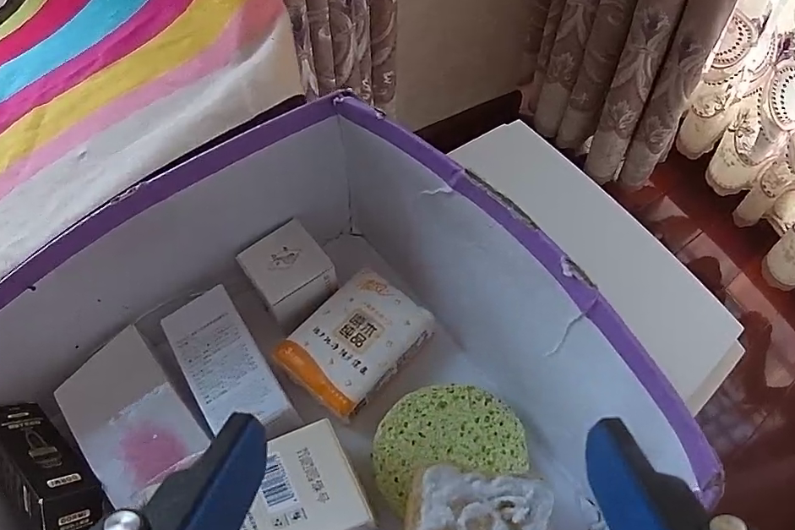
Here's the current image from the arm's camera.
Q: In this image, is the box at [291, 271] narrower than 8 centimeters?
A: yes
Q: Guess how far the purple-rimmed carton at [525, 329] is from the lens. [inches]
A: approximately 9.1 inches
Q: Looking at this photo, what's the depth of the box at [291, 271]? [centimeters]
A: approximately 26.7 centimeters
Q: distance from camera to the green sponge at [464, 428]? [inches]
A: approximately 10.0 inches
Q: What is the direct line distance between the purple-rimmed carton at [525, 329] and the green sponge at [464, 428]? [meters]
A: approximately 0.063 meters
